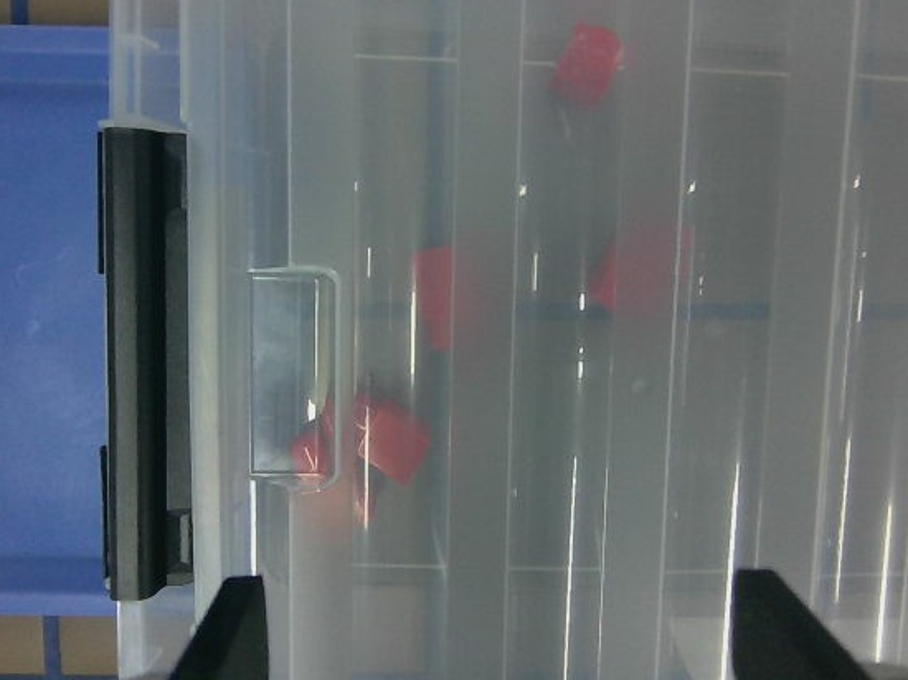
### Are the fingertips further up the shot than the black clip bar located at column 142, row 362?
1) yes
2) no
2) no

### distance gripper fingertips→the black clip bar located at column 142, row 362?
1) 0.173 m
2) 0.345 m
1) 0.173 m

